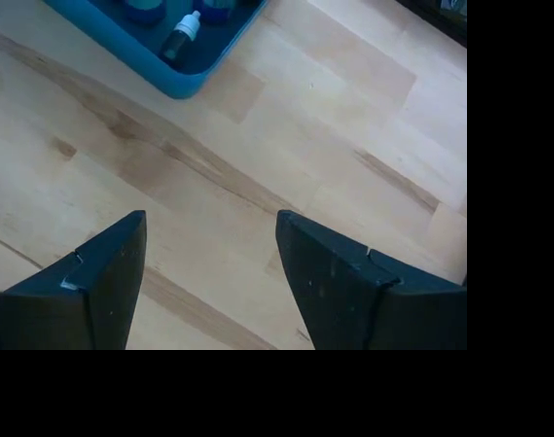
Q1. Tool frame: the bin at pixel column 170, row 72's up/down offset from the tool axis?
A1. 0.046 m up

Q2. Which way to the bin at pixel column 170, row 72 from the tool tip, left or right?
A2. left

